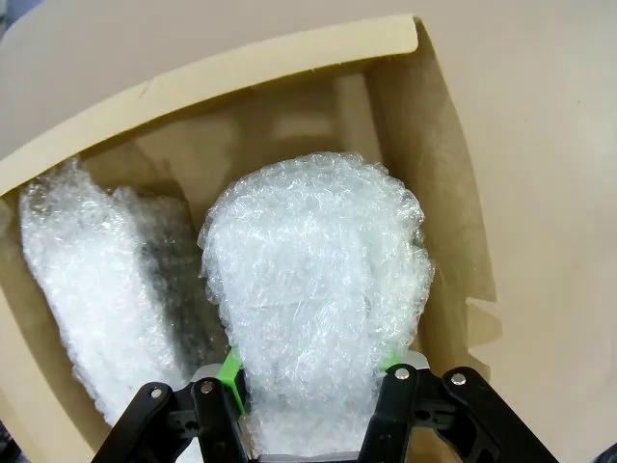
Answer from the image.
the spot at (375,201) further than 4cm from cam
yes
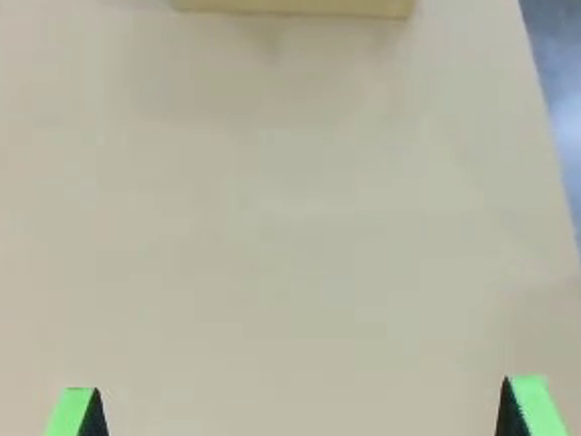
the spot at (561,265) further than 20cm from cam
yes
